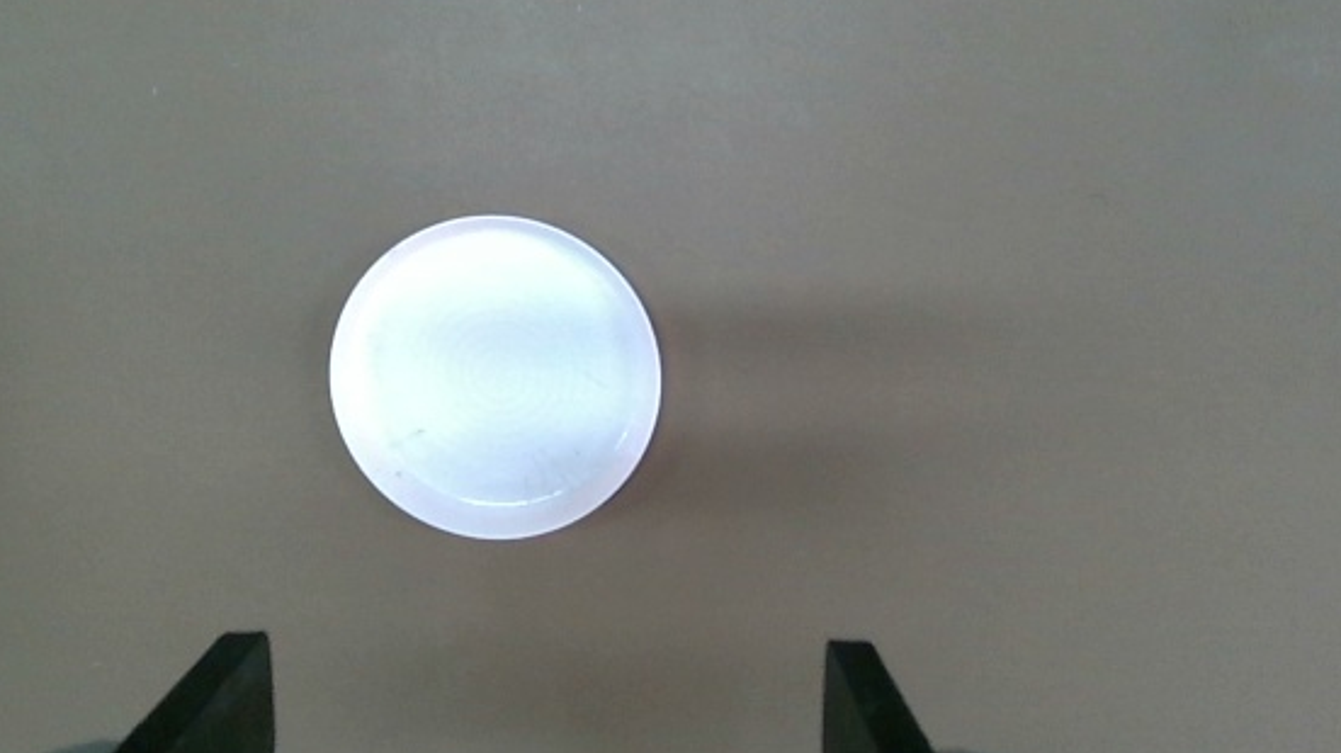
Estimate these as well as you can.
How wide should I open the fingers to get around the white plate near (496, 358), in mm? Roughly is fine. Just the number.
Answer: 184
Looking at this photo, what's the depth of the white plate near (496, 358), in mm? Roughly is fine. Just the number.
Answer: 535
